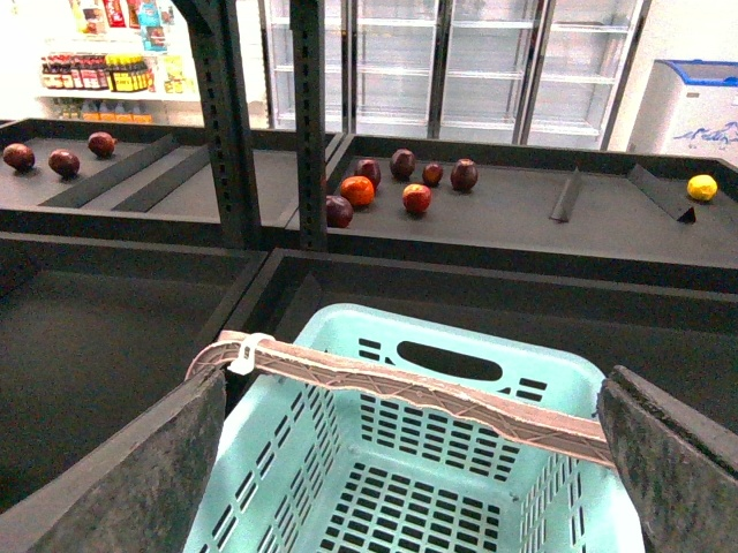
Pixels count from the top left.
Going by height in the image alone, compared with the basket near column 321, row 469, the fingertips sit higher.
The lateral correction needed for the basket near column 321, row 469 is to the left.
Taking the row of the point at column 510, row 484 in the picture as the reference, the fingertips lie above it.
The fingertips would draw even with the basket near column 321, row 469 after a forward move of 0.24m.
